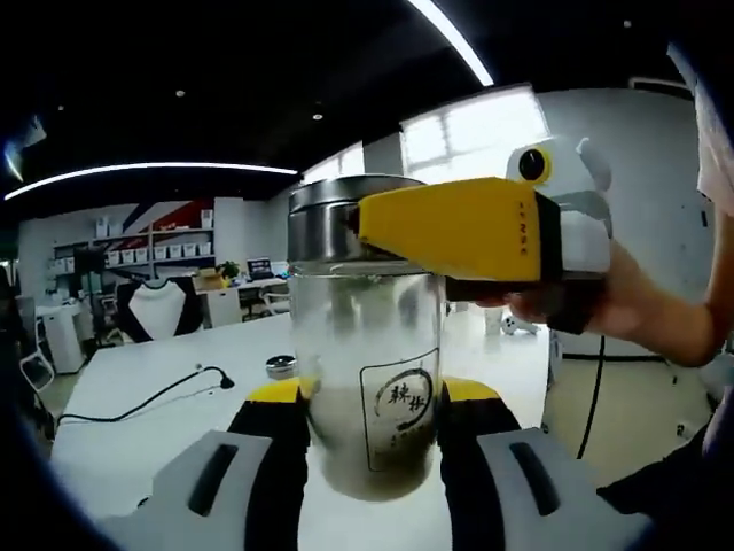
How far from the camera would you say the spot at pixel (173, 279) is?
88.9cm
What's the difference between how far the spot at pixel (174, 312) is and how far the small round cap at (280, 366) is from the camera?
49.5cm
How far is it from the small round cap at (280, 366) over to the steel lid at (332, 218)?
34.3cm
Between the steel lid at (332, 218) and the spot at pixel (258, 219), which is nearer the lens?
the steel lid at (332, 218)
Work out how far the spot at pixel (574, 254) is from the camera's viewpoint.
5.8cm
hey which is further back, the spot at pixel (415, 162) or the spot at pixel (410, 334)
the spot at pixel (415, 162)
